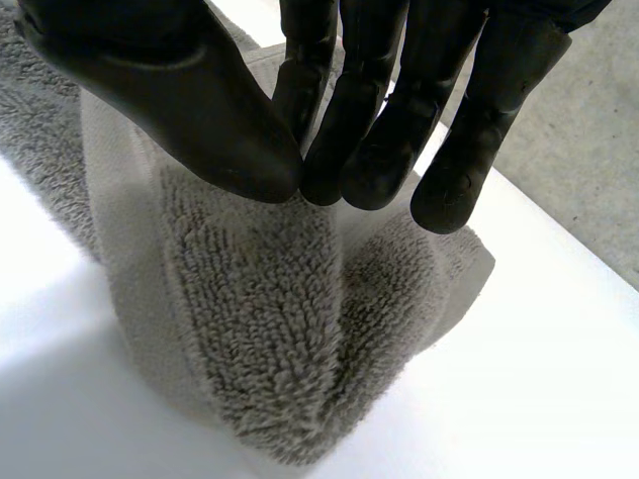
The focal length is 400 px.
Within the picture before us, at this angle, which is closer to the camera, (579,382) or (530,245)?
(579,382)

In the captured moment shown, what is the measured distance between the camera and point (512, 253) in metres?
0.410

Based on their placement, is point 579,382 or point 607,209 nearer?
point 579,382

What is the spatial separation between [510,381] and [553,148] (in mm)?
358

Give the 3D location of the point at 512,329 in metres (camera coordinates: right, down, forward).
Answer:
(0.159, 0.075, 0.329)

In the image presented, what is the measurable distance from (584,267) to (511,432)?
29.3 cm

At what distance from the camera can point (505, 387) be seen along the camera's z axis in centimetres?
28.6

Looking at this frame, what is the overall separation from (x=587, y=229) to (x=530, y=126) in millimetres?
155

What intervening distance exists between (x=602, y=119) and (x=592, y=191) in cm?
8.8

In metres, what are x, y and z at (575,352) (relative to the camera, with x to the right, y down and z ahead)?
(0.225, 0.099, 0.350)

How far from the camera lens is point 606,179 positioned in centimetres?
49.5

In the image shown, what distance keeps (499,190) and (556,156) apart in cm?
9.3

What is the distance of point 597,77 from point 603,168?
11.0cm

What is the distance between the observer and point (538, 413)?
0.938ft

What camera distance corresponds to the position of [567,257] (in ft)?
1.539

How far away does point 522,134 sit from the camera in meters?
0.532

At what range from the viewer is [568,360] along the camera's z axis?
0.338 metres

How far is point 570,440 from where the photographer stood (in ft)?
0.938

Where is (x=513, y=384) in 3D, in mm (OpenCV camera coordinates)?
(142, 106, 292)

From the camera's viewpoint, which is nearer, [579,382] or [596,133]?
[579,382]

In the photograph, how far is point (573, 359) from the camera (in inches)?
13.47
